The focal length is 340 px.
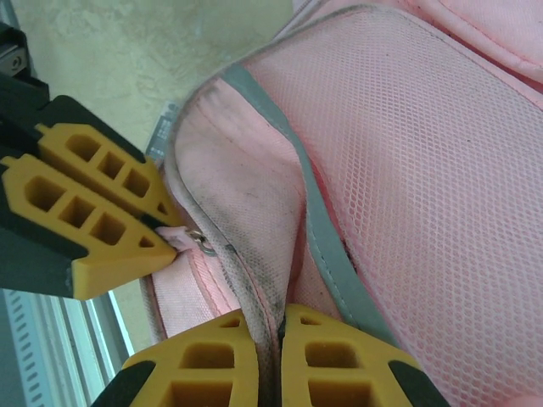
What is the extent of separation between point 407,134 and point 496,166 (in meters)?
0.030

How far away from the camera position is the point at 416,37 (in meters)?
0.137

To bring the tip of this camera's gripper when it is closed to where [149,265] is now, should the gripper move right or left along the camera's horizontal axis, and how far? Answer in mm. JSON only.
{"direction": "left", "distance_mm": 48}

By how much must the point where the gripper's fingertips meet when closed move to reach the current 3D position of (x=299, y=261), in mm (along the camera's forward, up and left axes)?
(5, 16, -8)

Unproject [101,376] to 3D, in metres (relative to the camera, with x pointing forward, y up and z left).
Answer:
(0.318, -0.167, 0.161)

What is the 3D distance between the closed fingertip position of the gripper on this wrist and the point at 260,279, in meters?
0.024

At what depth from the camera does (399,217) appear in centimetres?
10.7

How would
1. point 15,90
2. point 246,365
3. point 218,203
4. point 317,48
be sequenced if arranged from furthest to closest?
1. point 317,48
2. point 15,90
3. point 218,203
4. point 246,365

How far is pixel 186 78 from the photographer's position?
326 mm

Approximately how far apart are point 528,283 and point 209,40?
318 millimetres

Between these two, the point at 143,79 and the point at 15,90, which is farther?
the point at 143,79

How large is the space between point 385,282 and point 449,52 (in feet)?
0.322

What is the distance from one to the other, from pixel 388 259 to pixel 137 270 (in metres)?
0.093

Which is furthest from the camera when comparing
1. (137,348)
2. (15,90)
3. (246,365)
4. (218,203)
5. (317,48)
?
(137,348)

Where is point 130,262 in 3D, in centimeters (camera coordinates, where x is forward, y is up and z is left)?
(12.2, -2.2, 5.1)

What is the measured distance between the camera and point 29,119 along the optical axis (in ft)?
0.375

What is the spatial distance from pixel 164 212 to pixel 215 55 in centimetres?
22.6

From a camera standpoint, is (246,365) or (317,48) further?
(317,48)

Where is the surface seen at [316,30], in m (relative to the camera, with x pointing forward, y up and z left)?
(0.146, 0.076, -0.021)

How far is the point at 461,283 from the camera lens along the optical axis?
9.8cm

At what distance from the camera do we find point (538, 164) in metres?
0.111

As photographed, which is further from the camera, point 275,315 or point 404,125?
point 404,125

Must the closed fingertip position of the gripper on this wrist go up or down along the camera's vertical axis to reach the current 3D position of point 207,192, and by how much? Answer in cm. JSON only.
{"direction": "up", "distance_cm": 3.6}

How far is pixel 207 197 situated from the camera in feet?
0.323

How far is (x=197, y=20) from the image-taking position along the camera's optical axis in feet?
1.090

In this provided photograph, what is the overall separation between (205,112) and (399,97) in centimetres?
7.5

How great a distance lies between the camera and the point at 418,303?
0.098m
